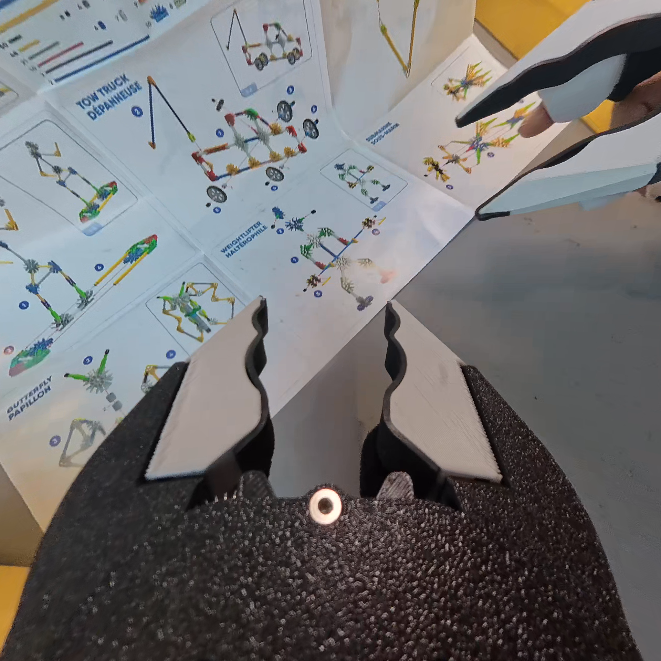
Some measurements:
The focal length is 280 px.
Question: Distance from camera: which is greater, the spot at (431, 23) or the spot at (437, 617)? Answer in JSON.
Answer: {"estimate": "spot at (431, 23)"}

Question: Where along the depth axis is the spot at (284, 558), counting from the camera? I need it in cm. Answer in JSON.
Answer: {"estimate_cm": 4.5}

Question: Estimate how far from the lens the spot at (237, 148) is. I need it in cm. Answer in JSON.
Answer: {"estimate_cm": 24.7}

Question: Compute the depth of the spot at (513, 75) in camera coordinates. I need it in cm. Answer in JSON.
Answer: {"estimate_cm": 14.2}

